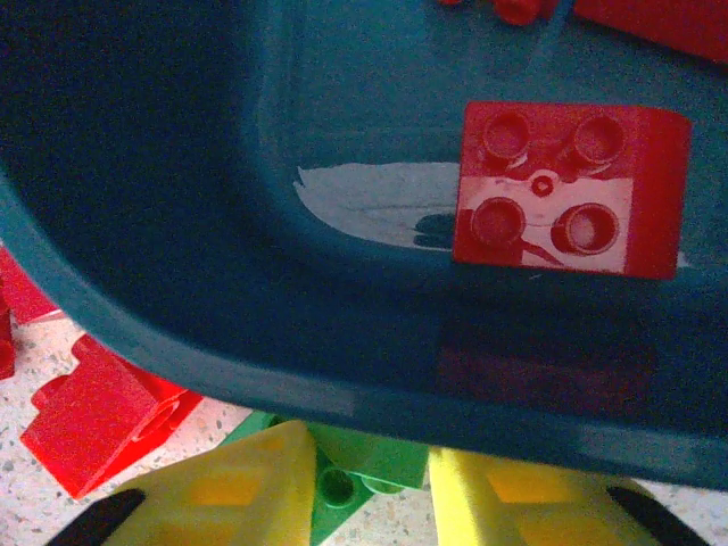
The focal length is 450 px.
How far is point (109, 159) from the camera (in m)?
0.07
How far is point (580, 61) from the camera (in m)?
0.10
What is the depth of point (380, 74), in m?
0.11
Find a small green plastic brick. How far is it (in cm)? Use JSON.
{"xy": [385, 460], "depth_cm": 8.6}
